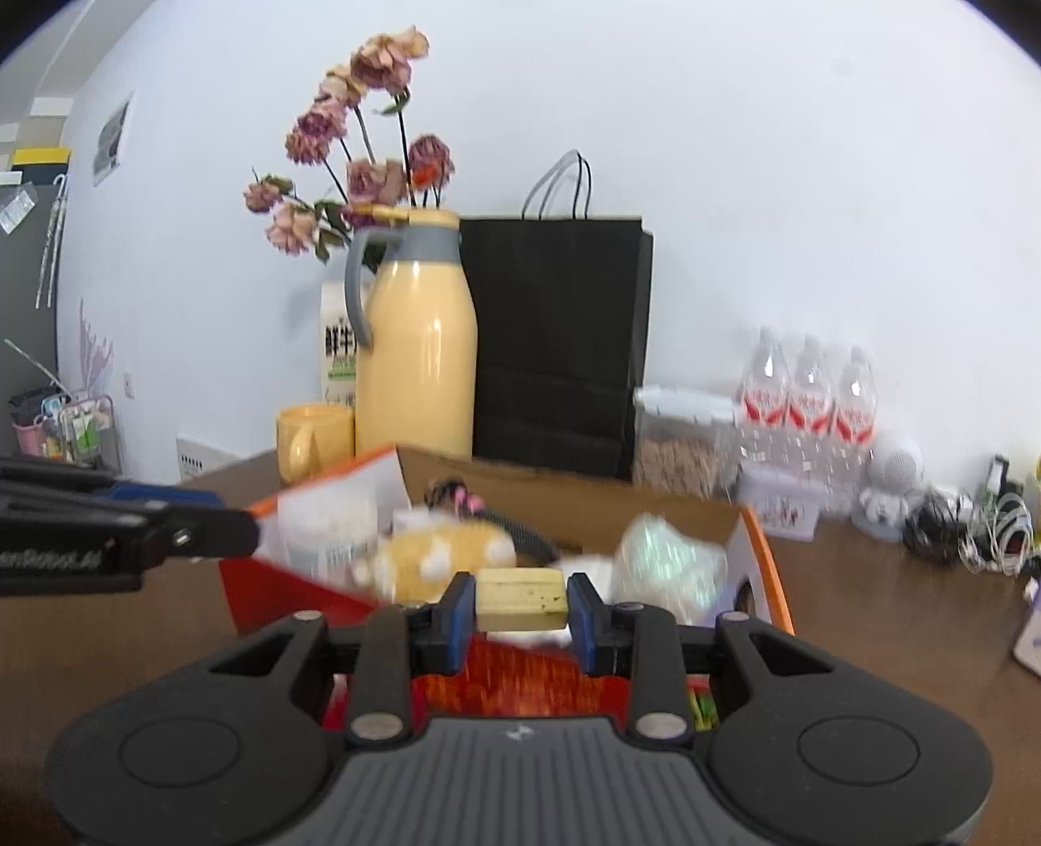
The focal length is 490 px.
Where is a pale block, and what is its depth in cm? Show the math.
Location: (519, 599)
Endpoints: (521, 567), (522, 631)
Apparent size = sqrt((522 - 521)**2 + (631 - 567)**2) = 64 px
Actual size ~ 1.8 cm
Distance = focal length * actual size / apparent size = 490 * 1.8 / 64 = 13.8 cm
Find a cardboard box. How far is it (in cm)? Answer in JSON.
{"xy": [690, 515], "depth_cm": 38.4}
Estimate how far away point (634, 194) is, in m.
0.571
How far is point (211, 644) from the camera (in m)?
0.251
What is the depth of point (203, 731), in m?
0.047
